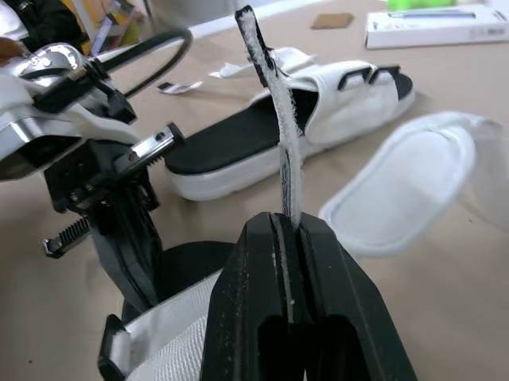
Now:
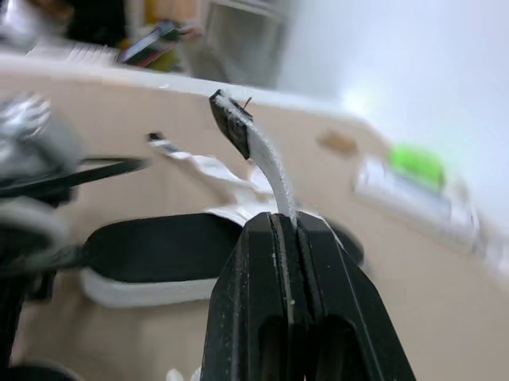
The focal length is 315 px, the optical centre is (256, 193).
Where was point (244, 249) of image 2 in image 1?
on the gripper
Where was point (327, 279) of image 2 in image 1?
on the gripper
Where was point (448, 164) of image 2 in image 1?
out of view
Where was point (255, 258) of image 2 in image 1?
on the gripper
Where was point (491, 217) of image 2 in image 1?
out of view
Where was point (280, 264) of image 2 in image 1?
on the gripper
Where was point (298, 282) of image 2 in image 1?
on the gripper
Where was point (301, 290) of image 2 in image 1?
on the gripper
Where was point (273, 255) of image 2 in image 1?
on the gripper
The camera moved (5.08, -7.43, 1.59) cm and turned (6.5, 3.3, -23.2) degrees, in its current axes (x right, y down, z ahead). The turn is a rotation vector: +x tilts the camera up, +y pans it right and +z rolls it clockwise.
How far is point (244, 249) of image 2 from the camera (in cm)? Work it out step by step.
In image 1: it moves with the camera, so can't triangulate
Depth by eye ~ 7.0 cm
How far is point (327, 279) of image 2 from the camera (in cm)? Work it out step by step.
In image 1: it moves with the camera, so can't triangulate
Depth by eye ~ 6.3 cm
